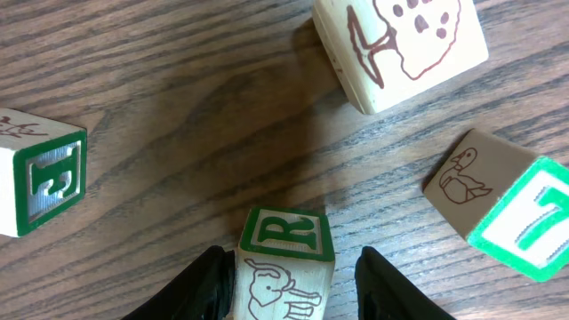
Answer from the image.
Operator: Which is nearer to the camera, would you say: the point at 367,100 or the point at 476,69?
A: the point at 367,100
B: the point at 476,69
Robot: A
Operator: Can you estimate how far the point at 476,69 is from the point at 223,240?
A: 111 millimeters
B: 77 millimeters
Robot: A
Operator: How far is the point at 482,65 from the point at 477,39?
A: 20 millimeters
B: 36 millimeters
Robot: B
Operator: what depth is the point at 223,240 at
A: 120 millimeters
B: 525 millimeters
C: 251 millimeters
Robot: A
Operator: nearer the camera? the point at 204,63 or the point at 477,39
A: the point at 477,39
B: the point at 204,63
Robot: A
